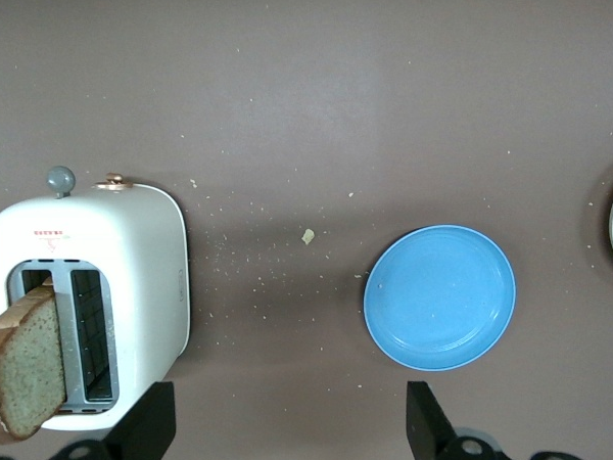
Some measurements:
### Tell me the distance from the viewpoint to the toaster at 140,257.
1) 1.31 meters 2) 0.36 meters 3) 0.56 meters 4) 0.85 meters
2

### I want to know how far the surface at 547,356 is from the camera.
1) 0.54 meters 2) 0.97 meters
1

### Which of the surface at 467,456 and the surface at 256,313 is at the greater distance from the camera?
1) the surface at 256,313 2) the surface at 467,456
1

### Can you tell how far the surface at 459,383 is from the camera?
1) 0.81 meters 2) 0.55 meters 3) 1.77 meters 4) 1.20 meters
2

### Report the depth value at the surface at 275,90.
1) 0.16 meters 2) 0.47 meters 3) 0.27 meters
2

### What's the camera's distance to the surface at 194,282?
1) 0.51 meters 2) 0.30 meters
1

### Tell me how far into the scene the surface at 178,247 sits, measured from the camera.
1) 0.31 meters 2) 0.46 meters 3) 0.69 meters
2

